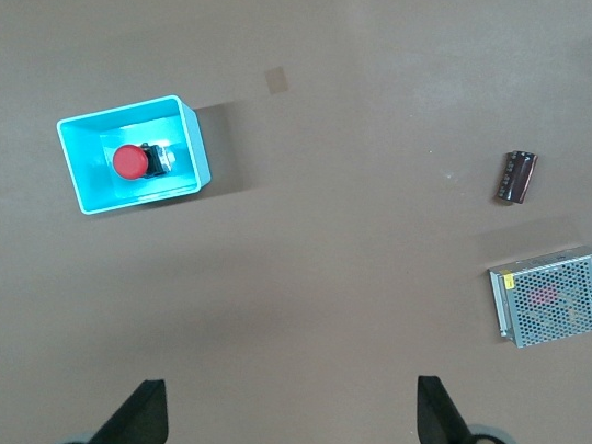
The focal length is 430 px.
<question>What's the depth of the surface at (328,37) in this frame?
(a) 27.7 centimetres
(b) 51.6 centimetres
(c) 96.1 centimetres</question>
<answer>(b) 51.6 centimetres</answer>
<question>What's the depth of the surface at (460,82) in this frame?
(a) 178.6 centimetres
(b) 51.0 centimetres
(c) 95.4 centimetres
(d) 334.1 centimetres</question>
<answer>(b) 51.0 centimetres</answer>
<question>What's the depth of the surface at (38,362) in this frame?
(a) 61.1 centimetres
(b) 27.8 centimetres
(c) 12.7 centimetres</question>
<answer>(a) 61.1 centimetres</answer>
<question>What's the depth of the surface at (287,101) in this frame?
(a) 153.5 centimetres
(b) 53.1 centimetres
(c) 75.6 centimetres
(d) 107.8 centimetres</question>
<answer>(b) 53.1 centimetres</answer>
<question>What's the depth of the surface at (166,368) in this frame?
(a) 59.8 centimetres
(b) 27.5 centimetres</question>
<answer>(a) 59.8 centimetres</answer>
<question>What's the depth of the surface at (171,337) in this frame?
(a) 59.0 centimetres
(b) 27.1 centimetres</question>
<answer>(a) 59.0 centimetres</answer>
